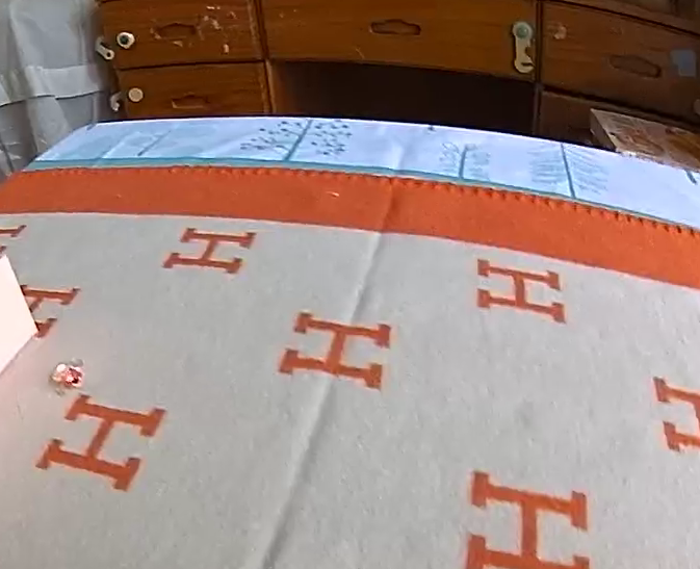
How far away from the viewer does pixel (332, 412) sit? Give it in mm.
~254 millimetres
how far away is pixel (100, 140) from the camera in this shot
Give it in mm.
~549 millimetres
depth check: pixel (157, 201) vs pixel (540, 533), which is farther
pixel (157, 201)
